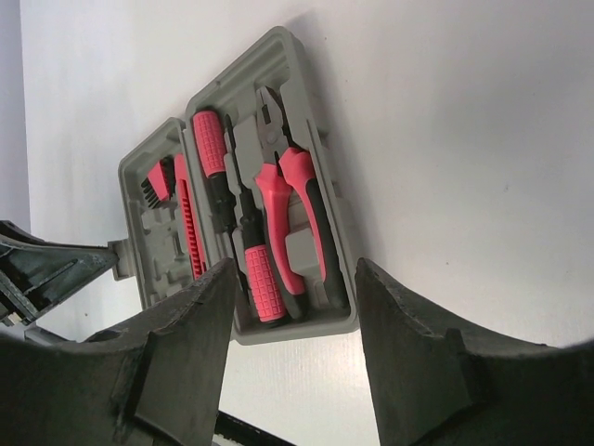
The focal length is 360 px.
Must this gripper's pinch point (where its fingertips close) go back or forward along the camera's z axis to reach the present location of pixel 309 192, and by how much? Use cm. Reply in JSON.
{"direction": "forward", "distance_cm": 7.6}

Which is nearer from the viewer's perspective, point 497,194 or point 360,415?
point 497,194

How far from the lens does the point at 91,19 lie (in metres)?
0.468

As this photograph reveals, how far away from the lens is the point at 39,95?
23.69 inches

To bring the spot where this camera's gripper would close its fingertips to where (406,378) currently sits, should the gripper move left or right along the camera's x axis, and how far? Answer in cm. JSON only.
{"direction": "right", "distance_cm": 2.6}

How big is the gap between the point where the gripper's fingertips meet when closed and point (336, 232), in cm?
6.9

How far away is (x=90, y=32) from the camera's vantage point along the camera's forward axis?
1.546 ft

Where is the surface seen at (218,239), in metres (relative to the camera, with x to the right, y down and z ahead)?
(-0.064, 0.013, 0.286)

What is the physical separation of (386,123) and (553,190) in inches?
3.72

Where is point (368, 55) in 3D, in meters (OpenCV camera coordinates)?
(0.042, -0.104, 0.224)

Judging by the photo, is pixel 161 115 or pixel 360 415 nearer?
pixel 360 415

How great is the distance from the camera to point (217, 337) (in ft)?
0.363

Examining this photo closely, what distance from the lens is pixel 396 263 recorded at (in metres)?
0.217

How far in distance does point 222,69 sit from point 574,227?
276 mm

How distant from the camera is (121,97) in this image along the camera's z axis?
1.389ft

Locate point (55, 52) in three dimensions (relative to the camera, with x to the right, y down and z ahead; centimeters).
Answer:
(-37.6, -26.2, 55.2)

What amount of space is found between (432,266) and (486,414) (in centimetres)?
15.6

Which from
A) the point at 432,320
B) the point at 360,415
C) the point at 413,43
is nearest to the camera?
the point at 432,320

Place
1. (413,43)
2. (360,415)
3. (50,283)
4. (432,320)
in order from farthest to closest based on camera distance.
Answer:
(50,283)
(360,415)
(413,43)
(432,320)

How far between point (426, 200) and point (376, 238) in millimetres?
39

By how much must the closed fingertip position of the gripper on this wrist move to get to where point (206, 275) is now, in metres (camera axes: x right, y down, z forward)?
(-0.029, 0.001, -0.029)

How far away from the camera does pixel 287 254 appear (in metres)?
0.243

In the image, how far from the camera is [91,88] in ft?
1.554

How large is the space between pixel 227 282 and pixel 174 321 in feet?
0.146

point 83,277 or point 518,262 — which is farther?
point 83,277

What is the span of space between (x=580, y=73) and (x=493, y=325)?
0.124 m

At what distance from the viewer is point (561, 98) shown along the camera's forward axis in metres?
0.164
